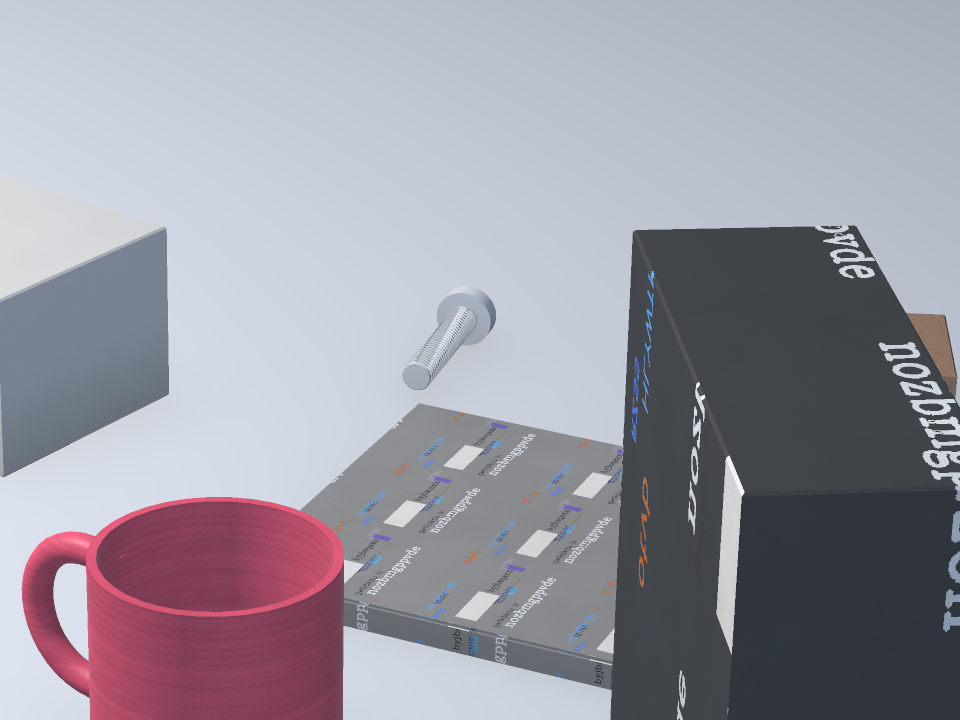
Input: Does the bolt @ x=454, y=330 or the mug @ x=196, y=647 sit farther from the camera? Use a full sentence.
Output: In terms of distance to the camera, between the bolt @ x=454, y=330 and the mug @ x=196, y=647 the larger belongs to the bolt.
Input: distance camera the point at x=629, y=475
Use a full sentence.
Output: From the look of it, the point at x=629, y=475 is 0.944m from the camera.
Input: Tell me: the point at x=839, y=341 or the point at x=490, y=675, which is nearer the camera? Use a full sentence.
Output: Checking the point at x=839, y=341 against the point at x=490, y=675, the one with less depth is the point at x=839, y=341.
Input: Guess how far the point at x=546, y=600 is from the lens. Use a full sentence.
Output: Measured from the camera, the point at x=546, y=600 is 1.142m away.
Input: What depth does the camera see the point at x=181, y=672 at? Use a full sentence.
Output: The point at x=181, y=672 has a depth from the camera of 0.991m.
